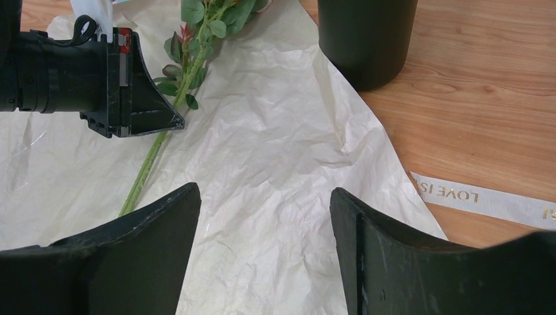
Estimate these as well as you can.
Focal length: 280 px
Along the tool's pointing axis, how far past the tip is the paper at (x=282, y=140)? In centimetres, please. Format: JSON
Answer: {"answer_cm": 13.7}
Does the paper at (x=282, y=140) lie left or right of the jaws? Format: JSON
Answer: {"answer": "right"}
